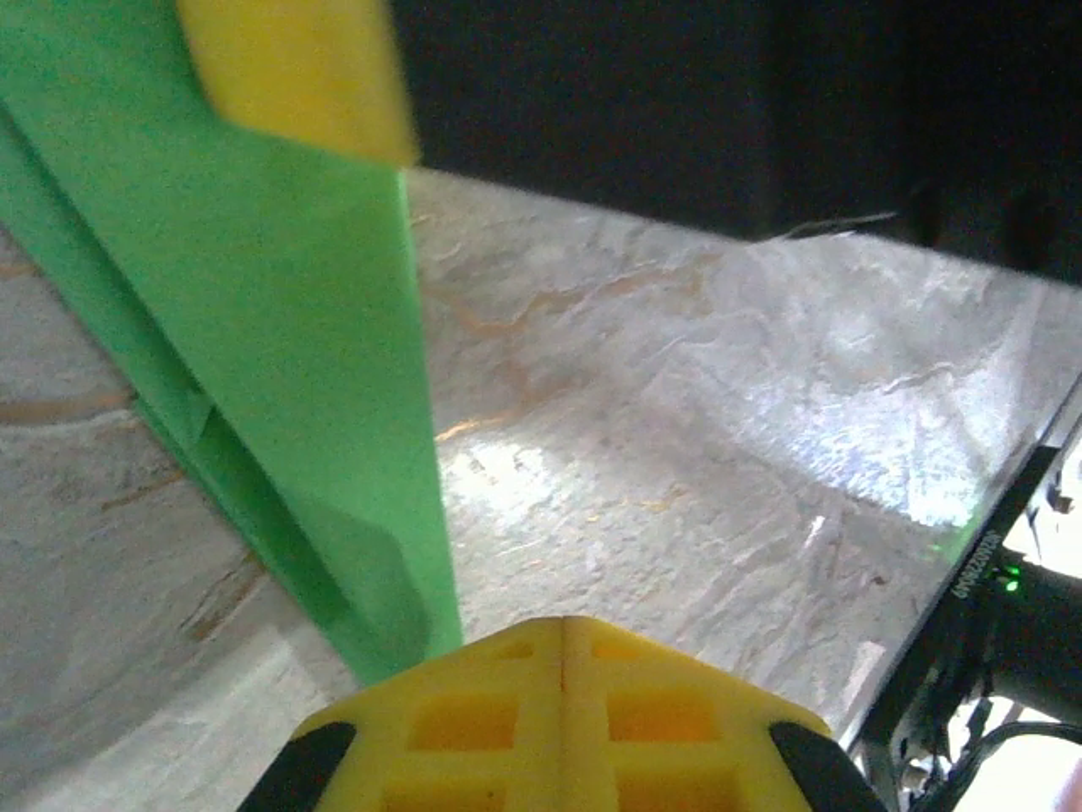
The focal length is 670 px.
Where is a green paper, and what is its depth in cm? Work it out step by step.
Location: (234, 261)
Opposite edges: (138, 392), (403, 200)
Apparent size = √((403 - 138)² + (392 - 200)²) = 327 px
Real size ≈ 4.5 cm
Distance = focal length · real size / apparent size = 670 · 4.5 / 327 = 9.2 cm
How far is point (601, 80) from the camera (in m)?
0.055
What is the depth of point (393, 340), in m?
0.104
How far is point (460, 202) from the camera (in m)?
0.108
